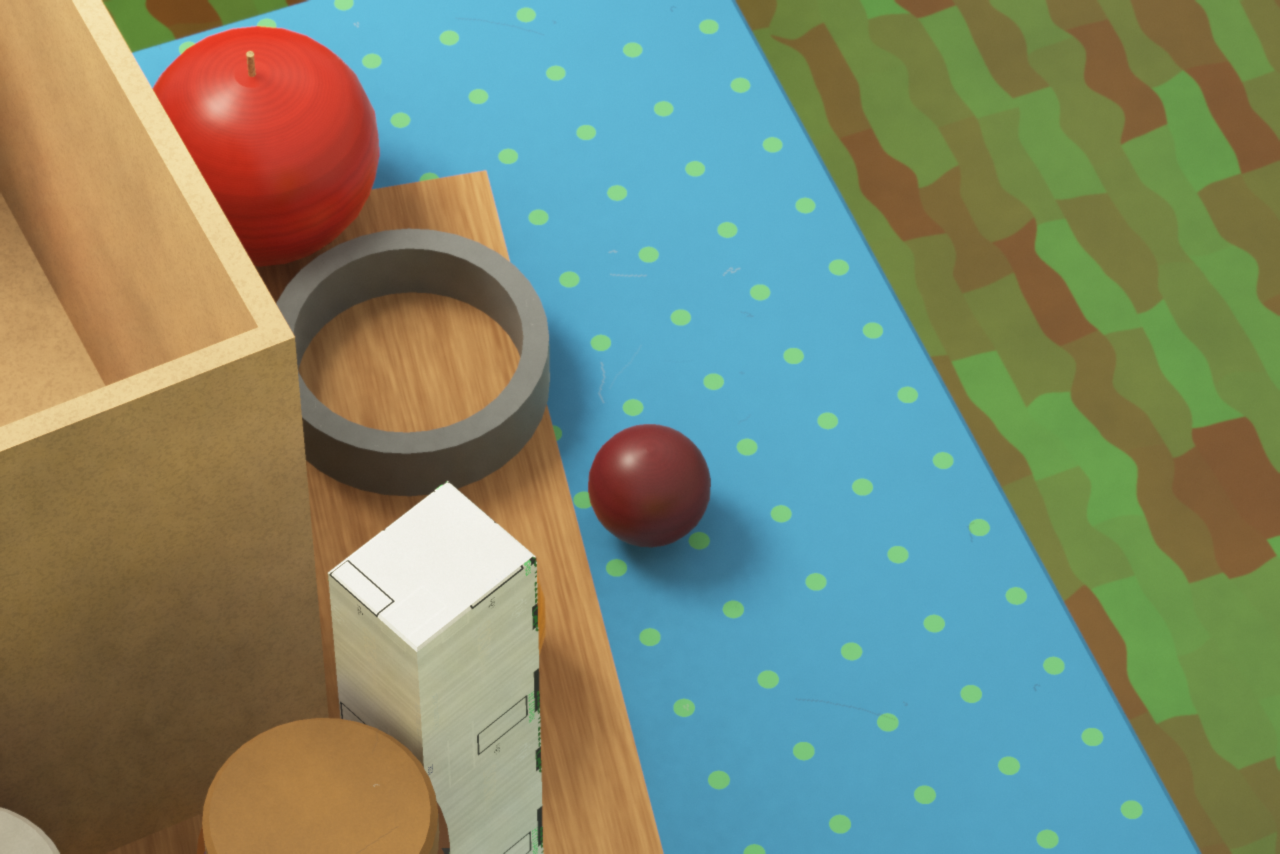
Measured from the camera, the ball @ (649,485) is 1.52 metres away.
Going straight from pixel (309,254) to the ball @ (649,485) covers 0.16 metres.
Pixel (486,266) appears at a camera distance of 1.59 metres.
